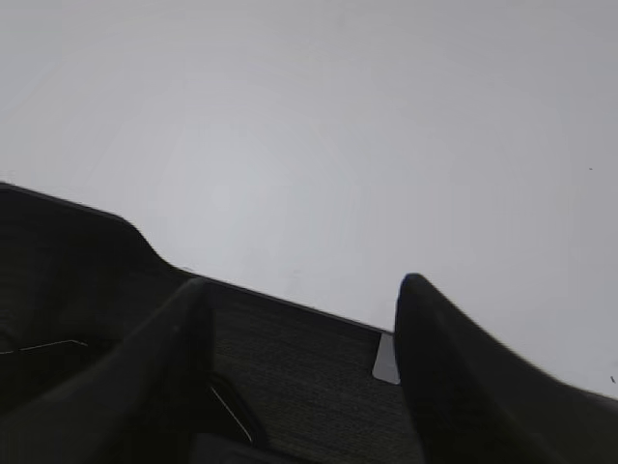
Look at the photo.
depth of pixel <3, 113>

35.7 centimetres

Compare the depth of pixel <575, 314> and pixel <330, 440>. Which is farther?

pixel <330, 440>

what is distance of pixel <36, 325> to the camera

98.2 centimetres

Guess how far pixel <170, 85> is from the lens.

36.7 centimetres

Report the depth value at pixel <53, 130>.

35.2 centimetres

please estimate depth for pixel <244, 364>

96.1 centimetres

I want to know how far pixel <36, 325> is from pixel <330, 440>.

64.0 centimetres

